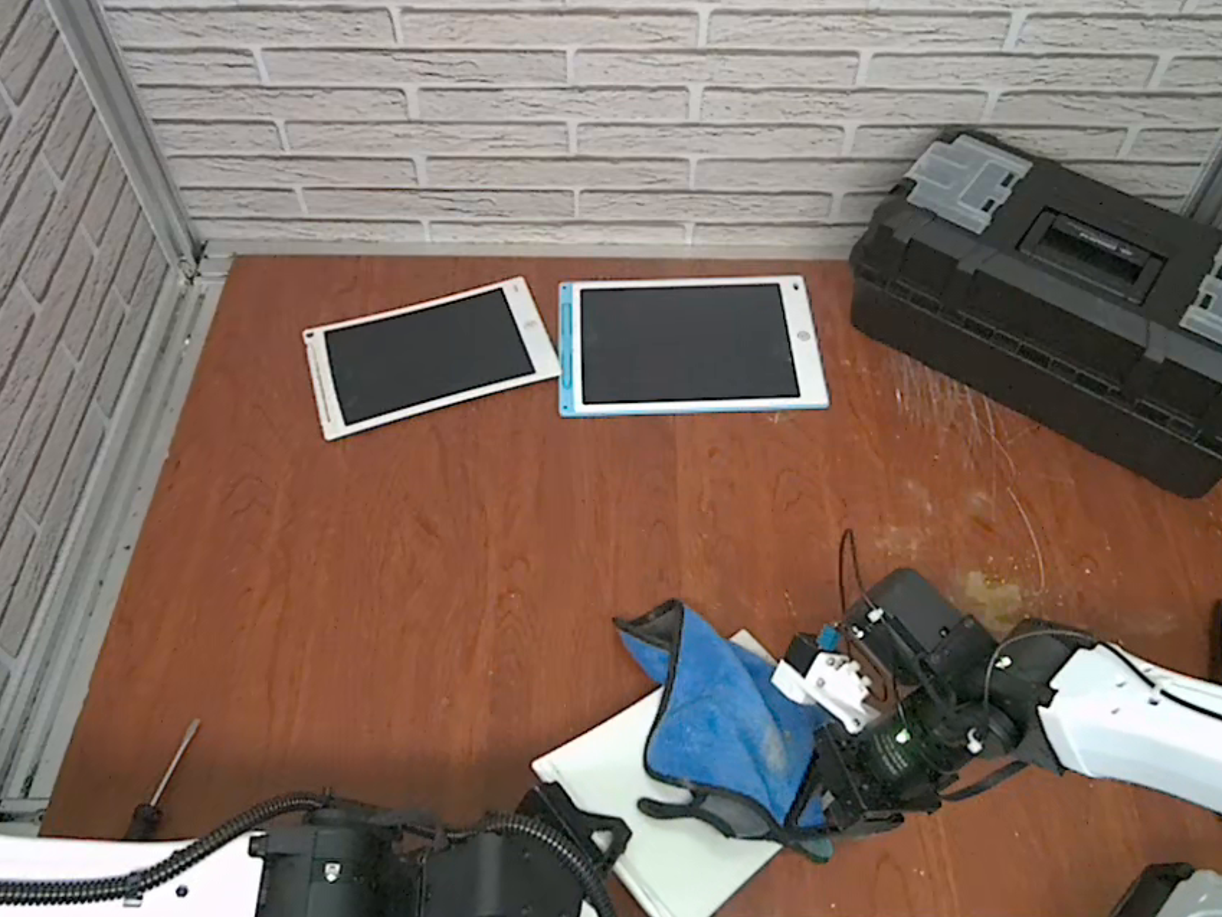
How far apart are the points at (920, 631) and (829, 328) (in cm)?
52.0
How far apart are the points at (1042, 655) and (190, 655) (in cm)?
70.5
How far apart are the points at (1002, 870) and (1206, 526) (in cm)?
40.6
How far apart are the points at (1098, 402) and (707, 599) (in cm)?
41.0
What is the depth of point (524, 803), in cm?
67.5
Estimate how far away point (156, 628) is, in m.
0.93
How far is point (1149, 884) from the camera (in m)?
0.70
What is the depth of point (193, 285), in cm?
122.5
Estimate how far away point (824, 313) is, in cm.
117.7
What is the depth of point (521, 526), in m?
1.01
